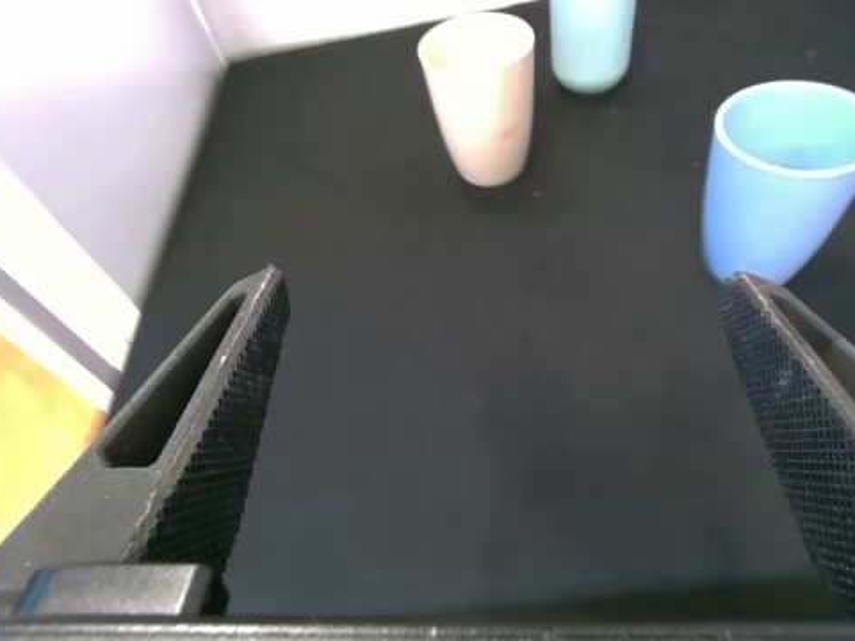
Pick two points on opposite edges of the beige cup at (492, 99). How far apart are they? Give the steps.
Real span ≈ 7.3 cm
Endpoints: (431, 99), (533, 99)
Apparent span = 533 - 431 = 102 px
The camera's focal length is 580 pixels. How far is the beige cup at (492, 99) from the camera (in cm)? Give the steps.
Distance from the camera = focal length × real span / apparent span = 580 × 7.3 / 102 = 41.5 cm
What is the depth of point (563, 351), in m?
0.348
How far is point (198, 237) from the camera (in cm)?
47.1
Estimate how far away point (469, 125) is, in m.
0.402
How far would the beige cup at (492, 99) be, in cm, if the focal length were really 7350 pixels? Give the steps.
Distance from the camera = focal length × real span / apparent span = 7350 × 7.3 / 102 = 526.0 cm
